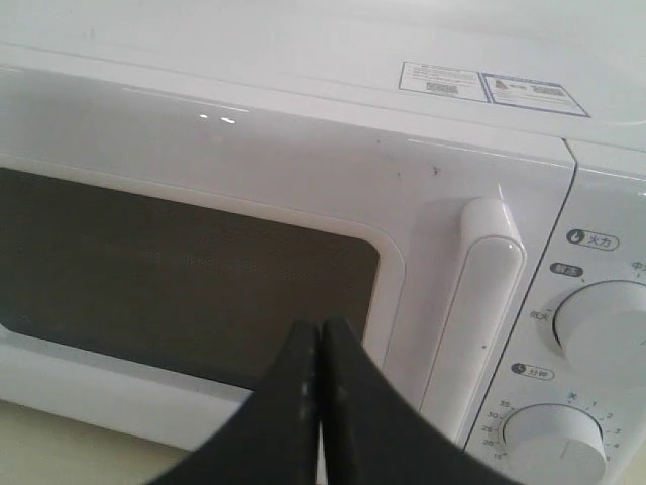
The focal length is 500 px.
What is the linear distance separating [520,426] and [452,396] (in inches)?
2.49

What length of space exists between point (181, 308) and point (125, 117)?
11.7cm

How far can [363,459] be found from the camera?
0.064 m

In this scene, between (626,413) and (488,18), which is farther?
(488,18)

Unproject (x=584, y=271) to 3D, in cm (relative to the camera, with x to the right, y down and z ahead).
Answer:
(11.0, 2.1, 20.9)

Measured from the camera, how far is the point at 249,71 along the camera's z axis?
0.845 feet

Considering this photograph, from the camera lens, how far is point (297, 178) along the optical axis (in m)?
0.214

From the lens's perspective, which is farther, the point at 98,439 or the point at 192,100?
the point at 98,439

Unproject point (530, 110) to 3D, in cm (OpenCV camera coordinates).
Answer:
(10.5, -5.5, 25.2)

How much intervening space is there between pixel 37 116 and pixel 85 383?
0.194 meters

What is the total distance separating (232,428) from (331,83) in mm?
209

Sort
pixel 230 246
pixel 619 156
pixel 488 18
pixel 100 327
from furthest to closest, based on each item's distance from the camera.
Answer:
pixel 488 18 → pixel 100 327 → pixel 230 246 → pixel 619 156

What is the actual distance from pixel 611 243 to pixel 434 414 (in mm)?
104

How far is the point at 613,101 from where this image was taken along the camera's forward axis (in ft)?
0.928

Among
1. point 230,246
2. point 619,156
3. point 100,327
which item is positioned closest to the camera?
point 619,156

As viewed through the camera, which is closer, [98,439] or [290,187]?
[290,187]

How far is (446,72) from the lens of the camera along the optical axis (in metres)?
0.312

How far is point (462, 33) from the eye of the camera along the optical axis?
0.463 metres

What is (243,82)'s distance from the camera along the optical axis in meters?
0.237

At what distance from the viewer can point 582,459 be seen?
24.3 centimetres

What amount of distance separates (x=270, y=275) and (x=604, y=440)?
0.187 m

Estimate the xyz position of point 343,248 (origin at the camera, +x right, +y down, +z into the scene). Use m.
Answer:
(0.011, 0.013, 0.230)

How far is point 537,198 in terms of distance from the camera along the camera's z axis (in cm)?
19.9
